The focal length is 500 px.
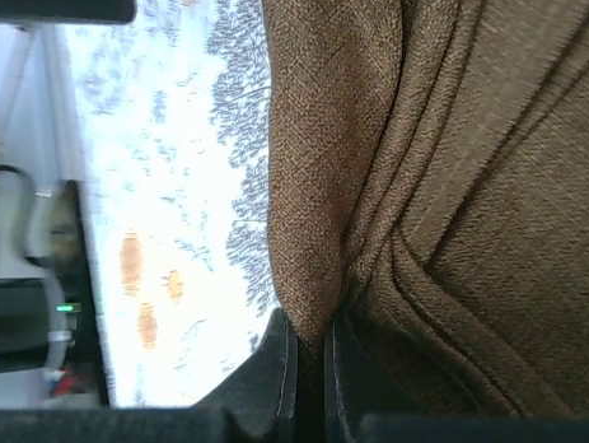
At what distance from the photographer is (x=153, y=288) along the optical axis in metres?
0.262

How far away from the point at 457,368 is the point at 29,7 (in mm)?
134

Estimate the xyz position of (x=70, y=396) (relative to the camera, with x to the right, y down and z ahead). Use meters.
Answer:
(-0.152, 0.119, 0.338)

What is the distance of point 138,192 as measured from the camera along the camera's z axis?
282mm

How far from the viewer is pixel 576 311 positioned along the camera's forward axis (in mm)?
100

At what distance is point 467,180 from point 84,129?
1.028ft

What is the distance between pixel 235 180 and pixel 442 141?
101 millimetres

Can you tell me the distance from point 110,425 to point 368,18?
121mm

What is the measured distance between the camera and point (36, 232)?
0.429 m

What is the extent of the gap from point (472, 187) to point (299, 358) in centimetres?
5.8

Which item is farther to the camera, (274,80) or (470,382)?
(274,80)

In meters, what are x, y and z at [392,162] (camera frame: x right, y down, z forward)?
(0.025, -0.015, 0.130)

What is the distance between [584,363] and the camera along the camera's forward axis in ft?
0.321

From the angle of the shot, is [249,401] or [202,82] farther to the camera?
[202,82]

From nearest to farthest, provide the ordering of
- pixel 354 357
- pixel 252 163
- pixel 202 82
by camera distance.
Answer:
pixel 354 357 → pixel 252 163 → pixel 202 82

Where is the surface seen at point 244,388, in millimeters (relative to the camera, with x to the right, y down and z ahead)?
(-9, 29, 85)

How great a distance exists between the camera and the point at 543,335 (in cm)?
10.5

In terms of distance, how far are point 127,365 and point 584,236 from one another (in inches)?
10.01

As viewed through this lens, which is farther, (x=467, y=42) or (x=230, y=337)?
(x=230, y=337)

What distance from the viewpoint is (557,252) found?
0.104m

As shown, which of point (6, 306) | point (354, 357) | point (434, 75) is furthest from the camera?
point (6, 306)

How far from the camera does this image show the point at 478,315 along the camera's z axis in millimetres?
116

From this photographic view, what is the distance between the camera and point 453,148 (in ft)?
0.401
